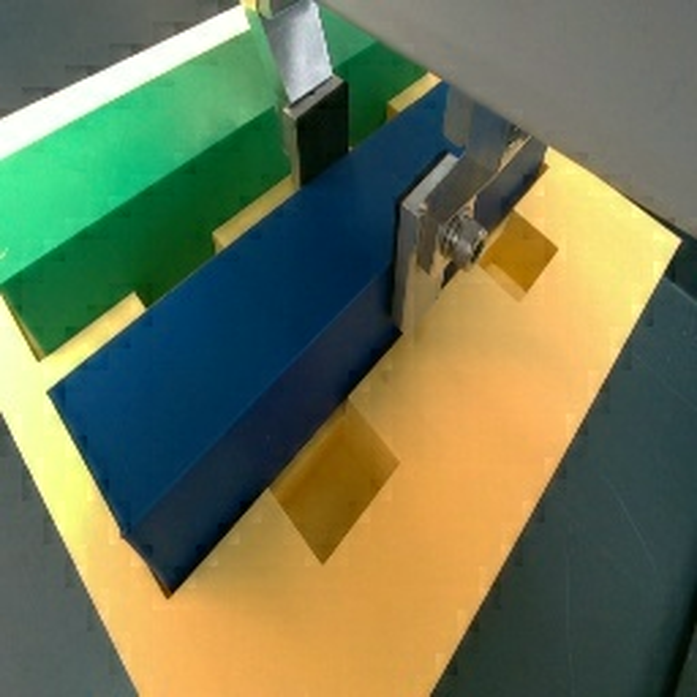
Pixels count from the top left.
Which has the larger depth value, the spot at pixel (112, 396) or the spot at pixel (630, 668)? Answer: The spot at pixel (630, 668) is the farther one.
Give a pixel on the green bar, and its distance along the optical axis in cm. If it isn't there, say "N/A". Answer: (137, 178), 13 centimeters
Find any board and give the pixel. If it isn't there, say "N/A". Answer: (461, 466)
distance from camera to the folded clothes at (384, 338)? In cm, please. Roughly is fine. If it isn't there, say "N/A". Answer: N/A
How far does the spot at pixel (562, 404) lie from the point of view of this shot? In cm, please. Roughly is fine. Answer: Its depth is about 14 centimeters.
